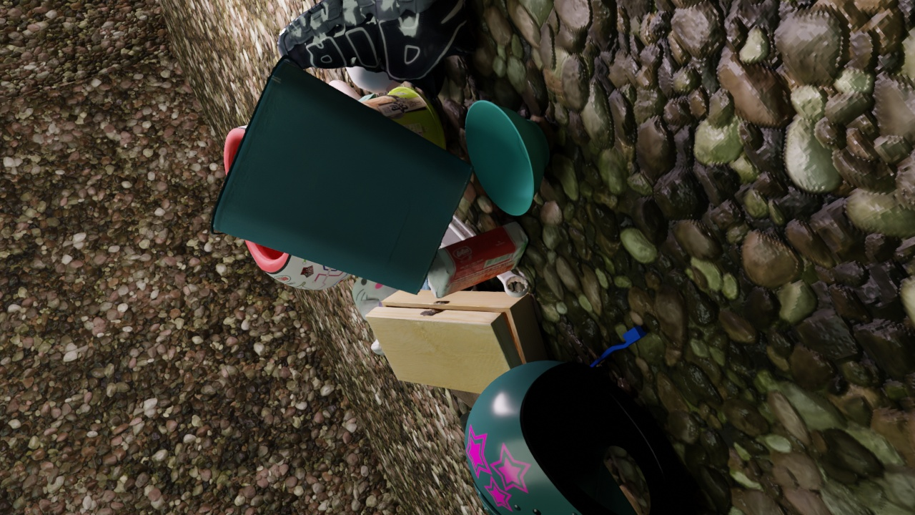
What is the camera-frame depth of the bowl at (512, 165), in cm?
67.0
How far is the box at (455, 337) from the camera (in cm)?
90.8
